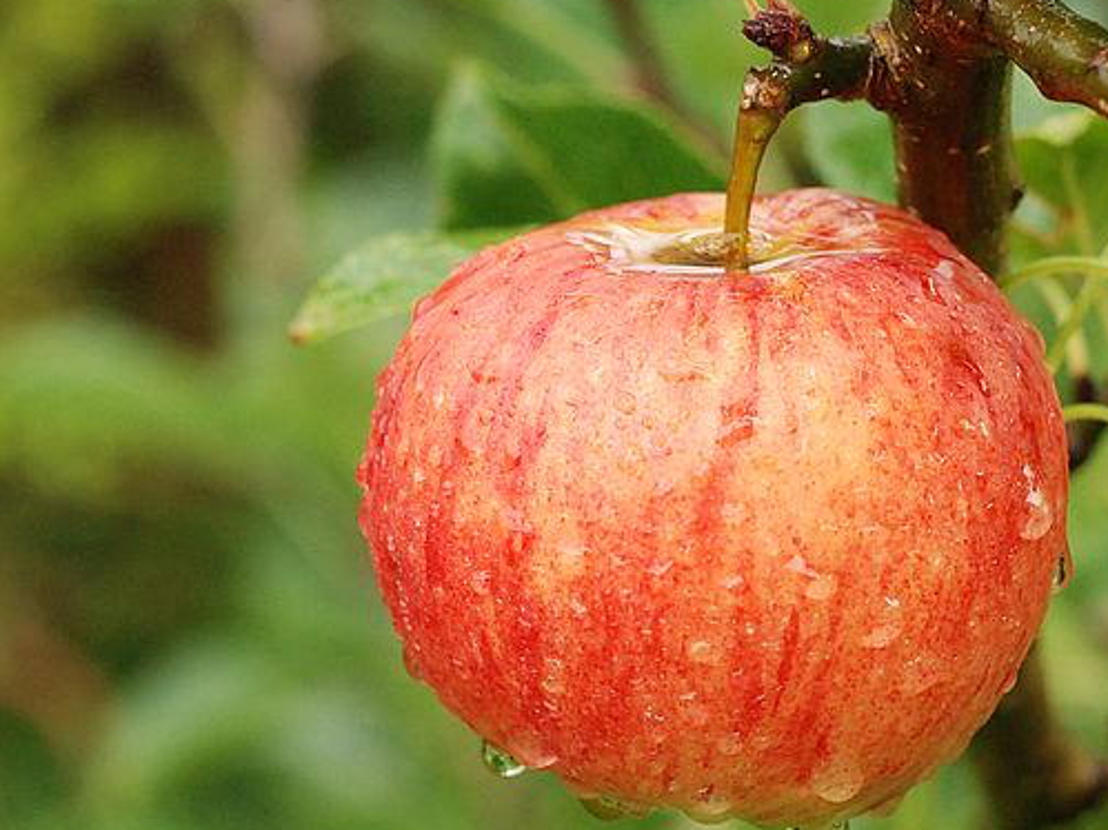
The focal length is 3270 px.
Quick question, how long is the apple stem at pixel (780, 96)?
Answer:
0.9 in
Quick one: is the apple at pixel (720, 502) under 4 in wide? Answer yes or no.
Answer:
yes
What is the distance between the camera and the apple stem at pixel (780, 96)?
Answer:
11.8 in
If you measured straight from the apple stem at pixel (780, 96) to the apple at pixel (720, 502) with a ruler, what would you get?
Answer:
1.5 in
